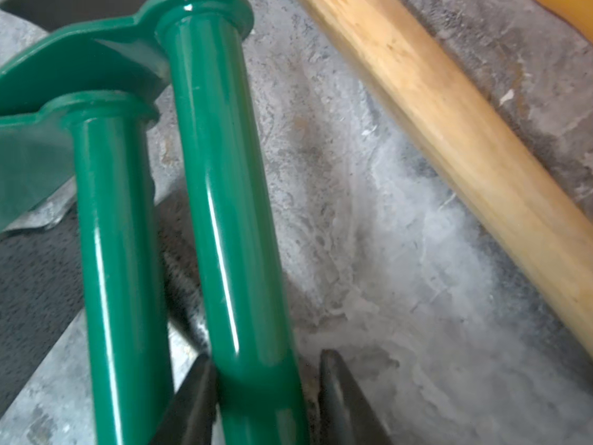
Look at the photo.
- What's the horizontal offset of the wooden handle at (584,258) from the tool tip in this view (inches)? No need to be exact. Digits only. Use signs: + is right.
= 3
- on the wrist cam picture how far up or down is the wooden handle at (584,258) from where the fingers aim
(in inches) No need to be exact. Digits only. Positive means down.
= -1
